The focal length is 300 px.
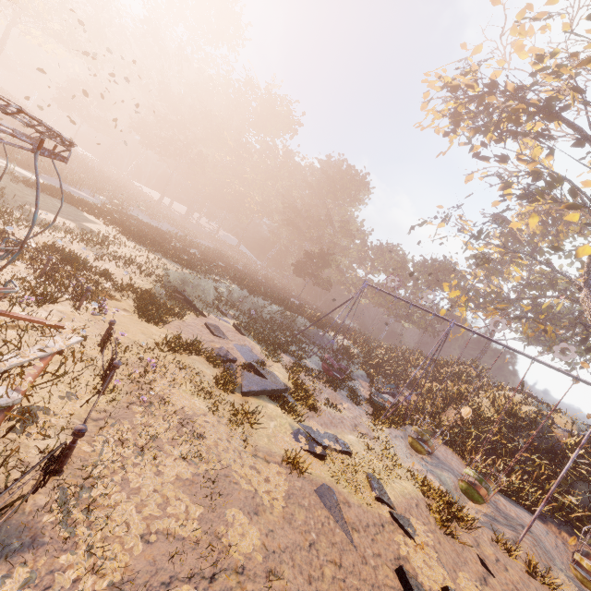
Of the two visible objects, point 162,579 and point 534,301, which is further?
point 534,301

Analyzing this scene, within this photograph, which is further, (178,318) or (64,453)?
(178,318)

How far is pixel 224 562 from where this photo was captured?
4047 mm

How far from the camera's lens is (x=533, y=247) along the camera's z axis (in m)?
41.9

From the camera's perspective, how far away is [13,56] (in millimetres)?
70750

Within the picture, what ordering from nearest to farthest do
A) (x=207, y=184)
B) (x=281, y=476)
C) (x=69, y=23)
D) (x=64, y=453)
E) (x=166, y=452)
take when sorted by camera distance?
(x=64, y=453)
(x=166, y=452)
(x=281, y=476)
(x=69, y=23)
(x=207, y=184)

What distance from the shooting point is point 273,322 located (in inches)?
916

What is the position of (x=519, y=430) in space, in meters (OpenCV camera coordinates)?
(12.88, 7.78, 17.00)

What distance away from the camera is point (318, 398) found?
1366 cm

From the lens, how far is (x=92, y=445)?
184 inches

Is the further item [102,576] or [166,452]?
[166,452]

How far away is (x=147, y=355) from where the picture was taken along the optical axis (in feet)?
26.8

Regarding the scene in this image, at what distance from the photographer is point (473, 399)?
790 inches

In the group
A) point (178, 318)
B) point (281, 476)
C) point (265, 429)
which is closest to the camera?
point (281, 476)

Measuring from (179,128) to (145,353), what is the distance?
53.9 m

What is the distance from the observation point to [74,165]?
121 feet

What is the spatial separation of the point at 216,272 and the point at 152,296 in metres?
12.6

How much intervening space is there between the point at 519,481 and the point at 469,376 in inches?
516

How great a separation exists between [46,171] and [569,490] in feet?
146

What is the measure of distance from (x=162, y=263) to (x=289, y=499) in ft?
47.8

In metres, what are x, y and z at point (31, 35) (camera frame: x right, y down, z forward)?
(-39.70, -39.15, 44.50)

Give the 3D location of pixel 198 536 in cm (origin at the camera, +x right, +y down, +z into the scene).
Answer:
(-138, 342, 419)

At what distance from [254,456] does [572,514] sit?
16.3 m
